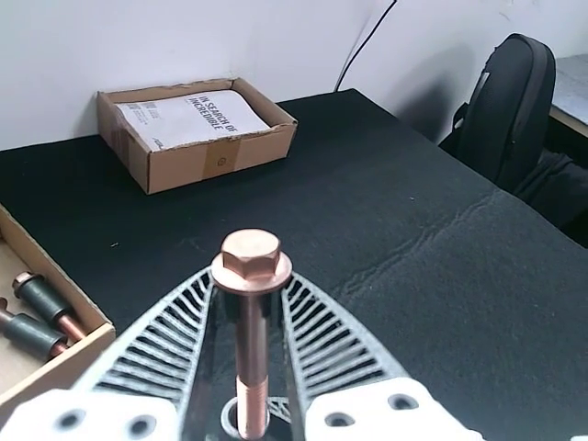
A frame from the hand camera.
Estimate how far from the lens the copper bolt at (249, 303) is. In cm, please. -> 12 cm
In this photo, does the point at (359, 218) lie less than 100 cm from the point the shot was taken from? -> Yes
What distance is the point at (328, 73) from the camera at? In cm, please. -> 67 cm
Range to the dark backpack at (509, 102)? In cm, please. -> 79 cm
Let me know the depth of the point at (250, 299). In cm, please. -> 12 cm
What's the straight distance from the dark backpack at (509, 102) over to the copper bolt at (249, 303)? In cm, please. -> 83 cm
